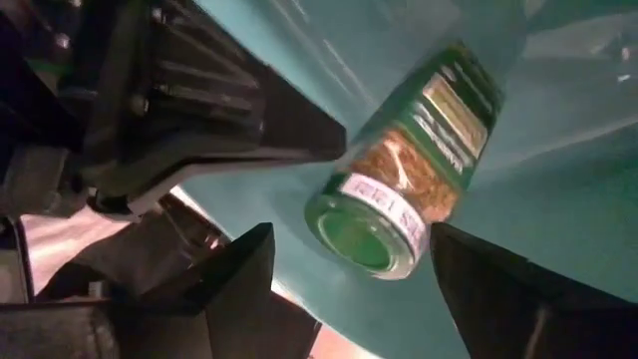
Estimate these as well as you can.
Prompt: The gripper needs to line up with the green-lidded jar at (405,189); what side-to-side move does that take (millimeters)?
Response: 14 millimeters right

